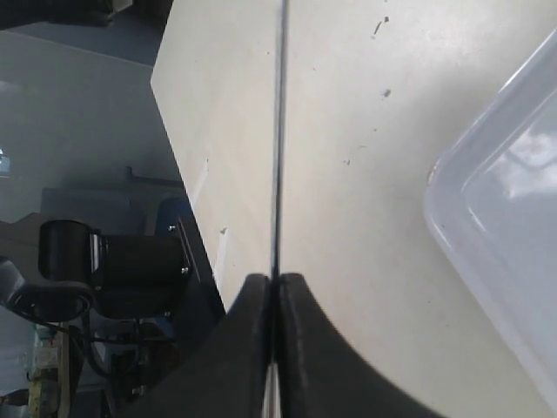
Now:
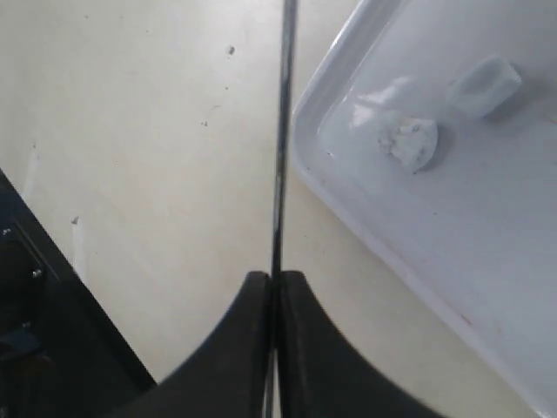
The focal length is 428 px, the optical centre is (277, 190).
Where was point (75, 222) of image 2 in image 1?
[223, 232]
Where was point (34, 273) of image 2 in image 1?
[182, 270]
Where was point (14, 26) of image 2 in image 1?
[214, 58]
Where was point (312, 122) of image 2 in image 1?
[457, 176]
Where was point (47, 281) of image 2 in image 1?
[190, 279]
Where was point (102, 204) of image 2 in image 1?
[246, 221]
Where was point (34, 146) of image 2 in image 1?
[207, 160]
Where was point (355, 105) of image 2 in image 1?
[512, 166]
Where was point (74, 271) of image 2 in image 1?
[213, 275]
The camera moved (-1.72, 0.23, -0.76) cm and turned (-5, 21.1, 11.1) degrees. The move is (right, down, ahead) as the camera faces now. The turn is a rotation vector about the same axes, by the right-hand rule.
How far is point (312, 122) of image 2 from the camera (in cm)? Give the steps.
Same point in image 1: (457, 176)
Lens distortion: small
Without the rotation = (457, 176) rotated by (5, -21.1, -11.1) degrees = (282, 123)
Shift in x = 282 - 312 = -30 px
Pixels from centre = 282 - 277 = 5 px
Depth = (focal length · move right - pixels from centre · move ahead) / shift = (428 · (-1.72) - 5 · (-0.76)) / (-30) = (-736.16 - (-3.8)) / (-30) = -732.36 / (-30) = 24.4 cm
